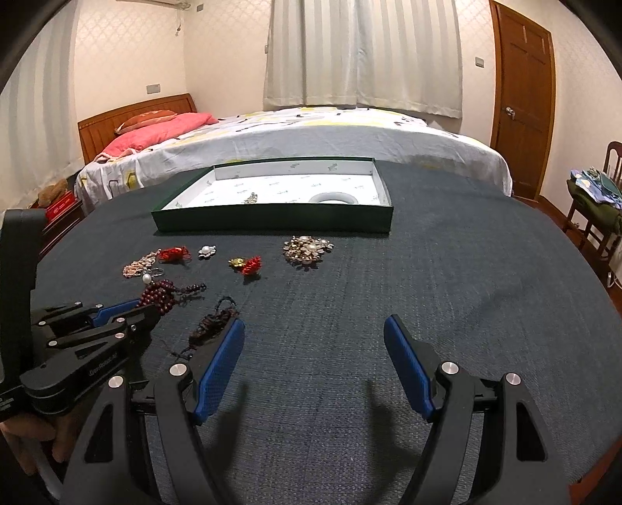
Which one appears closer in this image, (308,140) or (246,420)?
(246,420)

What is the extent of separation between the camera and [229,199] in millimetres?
363

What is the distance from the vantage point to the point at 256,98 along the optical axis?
174.6 centimetres

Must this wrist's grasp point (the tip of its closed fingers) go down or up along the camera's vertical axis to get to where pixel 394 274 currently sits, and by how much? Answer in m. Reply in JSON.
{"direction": "up", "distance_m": 0.023}

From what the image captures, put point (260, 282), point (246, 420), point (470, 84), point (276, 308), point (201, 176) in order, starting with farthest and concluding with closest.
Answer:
point (470, 84) > point (201, 176) > point (260, 282) > point (276, 308) > point (246, 420)

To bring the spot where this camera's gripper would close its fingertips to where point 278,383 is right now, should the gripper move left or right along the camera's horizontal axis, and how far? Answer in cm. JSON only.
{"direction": "left", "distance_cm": 2.4}

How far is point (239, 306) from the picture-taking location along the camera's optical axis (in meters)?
0.191

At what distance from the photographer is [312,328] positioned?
6.78 inches

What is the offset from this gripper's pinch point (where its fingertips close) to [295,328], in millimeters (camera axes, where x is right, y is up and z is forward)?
(-15, -14, 44)

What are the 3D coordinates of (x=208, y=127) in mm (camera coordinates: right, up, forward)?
(-647, 812, 1194)

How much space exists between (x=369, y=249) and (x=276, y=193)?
7.73 inches

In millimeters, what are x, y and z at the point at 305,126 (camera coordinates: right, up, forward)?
(-25, 377, 593)

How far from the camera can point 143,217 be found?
356mm

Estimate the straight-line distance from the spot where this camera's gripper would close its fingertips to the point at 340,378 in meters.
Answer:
0.043

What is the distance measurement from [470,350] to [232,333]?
6.38 inches

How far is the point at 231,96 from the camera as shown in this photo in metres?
1.742

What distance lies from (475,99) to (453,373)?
2315mm

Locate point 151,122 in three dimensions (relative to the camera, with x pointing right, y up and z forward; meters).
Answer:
(-1.050, 0.887, 1.074)

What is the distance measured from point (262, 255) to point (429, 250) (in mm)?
179

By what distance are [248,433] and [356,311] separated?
120 millimetres

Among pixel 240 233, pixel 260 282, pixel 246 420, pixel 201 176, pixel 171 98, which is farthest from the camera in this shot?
pixel 171 98

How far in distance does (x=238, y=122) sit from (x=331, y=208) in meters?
1.256

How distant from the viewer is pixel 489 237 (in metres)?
0.253

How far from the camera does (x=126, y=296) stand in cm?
20.0

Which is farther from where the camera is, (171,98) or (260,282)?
(171,98)

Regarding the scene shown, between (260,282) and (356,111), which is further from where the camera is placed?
(356,111)

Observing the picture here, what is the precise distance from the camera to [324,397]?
12.9 cm
